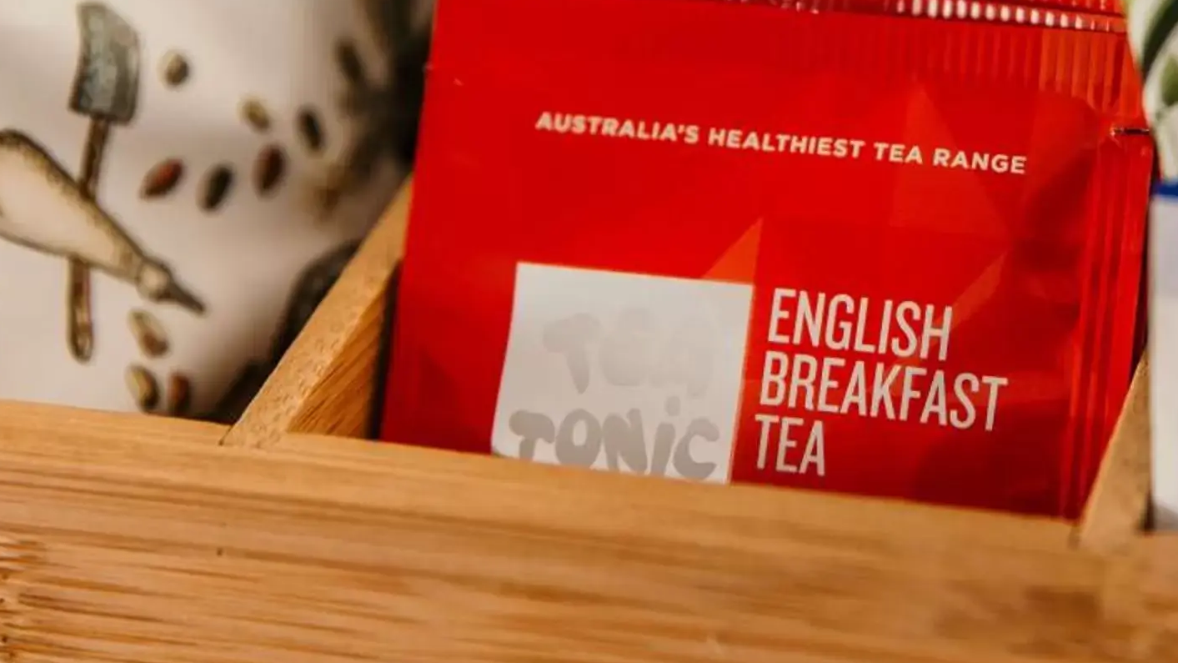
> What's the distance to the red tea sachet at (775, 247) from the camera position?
around 28.7 cm
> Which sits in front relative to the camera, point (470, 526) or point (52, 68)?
point (470, 526)
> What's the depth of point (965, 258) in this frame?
around 28.6 cm
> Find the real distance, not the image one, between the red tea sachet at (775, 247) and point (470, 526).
around 4.9 cm
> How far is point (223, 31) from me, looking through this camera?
around 31.3 cm
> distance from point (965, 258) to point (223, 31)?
around 8.7 cm
